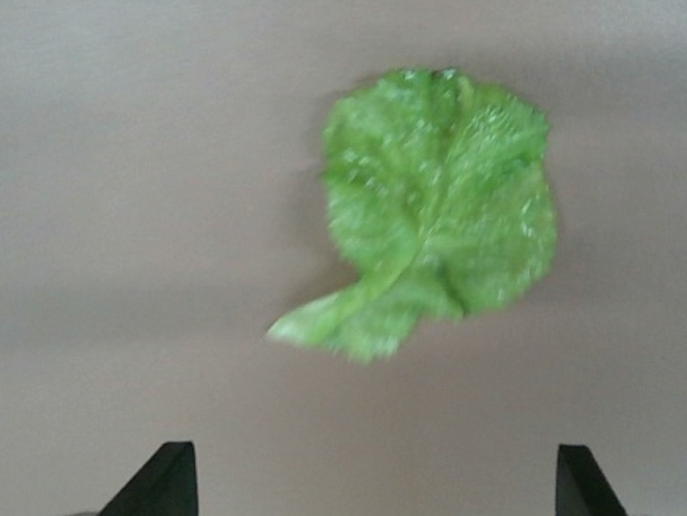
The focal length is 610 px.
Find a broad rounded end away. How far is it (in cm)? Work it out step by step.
Location: (437, 209)
Endpoints: (395, 350), (468, 77)
Size in pixels = √((468 − 395)² + (350 − 77)²) = 283 px
True size ≈ 14.5 cm
Distance = focal length × true size ÷ size in pixels = 610 × 14.5 ÷ 283 = 31.3 cm
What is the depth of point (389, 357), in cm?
33.5
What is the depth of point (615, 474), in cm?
37.3
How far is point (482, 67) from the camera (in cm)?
29.1
